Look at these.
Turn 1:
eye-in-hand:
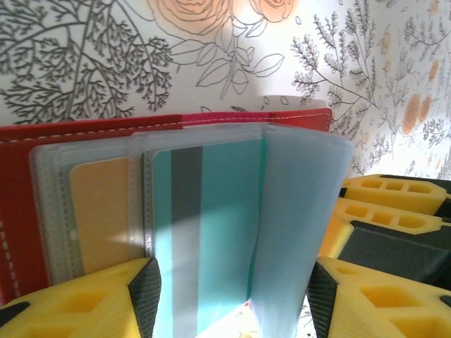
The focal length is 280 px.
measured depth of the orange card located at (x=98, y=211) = 7.9 cm
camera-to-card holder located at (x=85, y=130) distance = 7.8 cm
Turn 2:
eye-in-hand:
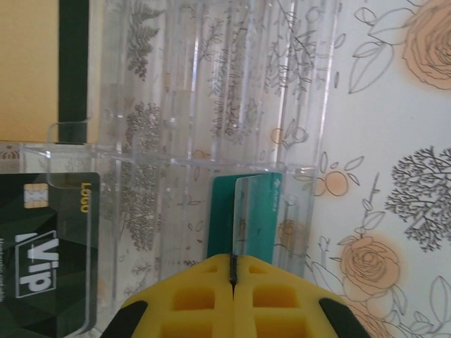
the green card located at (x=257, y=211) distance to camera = 13.7 cm
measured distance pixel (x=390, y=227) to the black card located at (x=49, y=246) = 16.1 cm
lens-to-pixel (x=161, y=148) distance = 20.9 cm
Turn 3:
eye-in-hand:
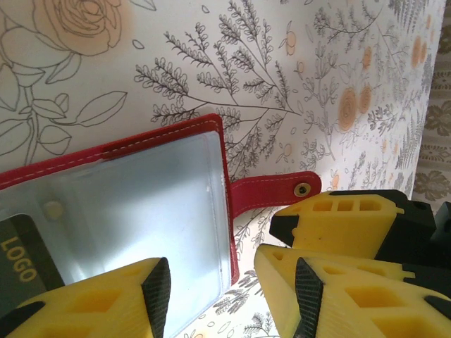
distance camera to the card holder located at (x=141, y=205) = 10.9 cm
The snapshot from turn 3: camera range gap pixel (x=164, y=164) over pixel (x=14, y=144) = 3.2 cm
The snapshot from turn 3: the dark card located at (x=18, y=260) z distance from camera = 8.2 cm
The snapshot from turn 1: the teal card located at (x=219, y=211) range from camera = 10.5 cm
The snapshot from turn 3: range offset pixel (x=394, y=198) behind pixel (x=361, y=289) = 7.3 cm
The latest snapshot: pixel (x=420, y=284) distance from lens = 9.4 cm
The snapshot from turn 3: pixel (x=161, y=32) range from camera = 10.7 cm
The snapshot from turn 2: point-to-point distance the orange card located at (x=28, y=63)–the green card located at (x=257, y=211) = 12.0 cm
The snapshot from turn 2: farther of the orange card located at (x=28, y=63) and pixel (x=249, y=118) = pixel (x=249, y=118)
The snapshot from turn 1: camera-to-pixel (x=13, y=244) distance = 7.0 cm
